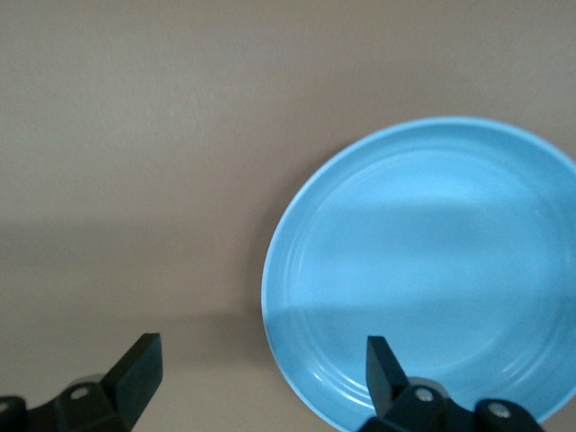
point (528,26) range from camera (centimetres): 19.5
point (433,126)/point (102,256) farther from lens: point (102,256)
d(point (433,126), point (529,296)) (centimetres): 12.2
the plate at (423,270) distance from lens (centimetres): 21.2
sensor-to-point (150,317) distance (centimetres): 22.9
